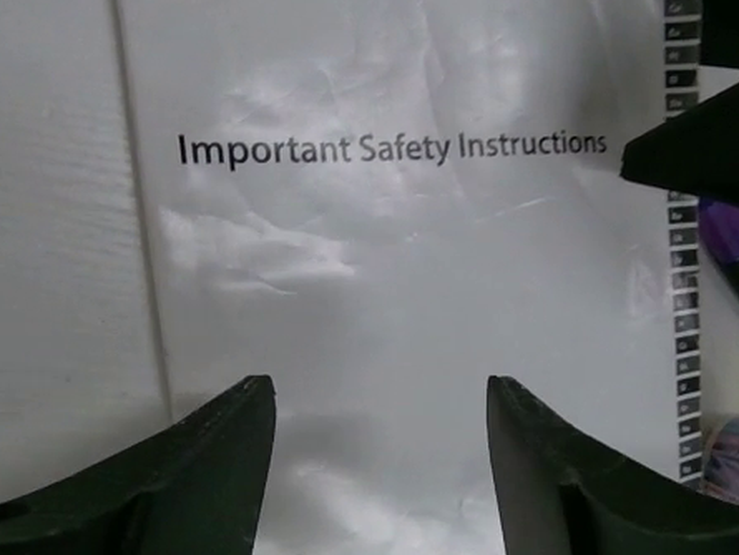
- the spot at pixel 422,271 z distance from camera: 20 centimeters
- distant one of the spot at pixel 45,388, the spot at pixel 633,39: The spot at pixel 633,39
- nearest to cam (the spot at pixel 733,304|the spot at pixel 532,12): The spot at pixel 532,12
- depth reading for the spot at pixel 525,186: 21 centimeters
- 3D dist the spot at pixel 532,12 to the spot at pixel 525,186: 5 centimeters
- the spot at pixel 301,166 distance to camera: 18 centimeters
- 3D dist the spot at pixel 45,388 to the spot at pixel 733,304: 28 centimeters
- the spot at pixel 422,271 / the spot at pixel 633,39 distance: 11 centimeters
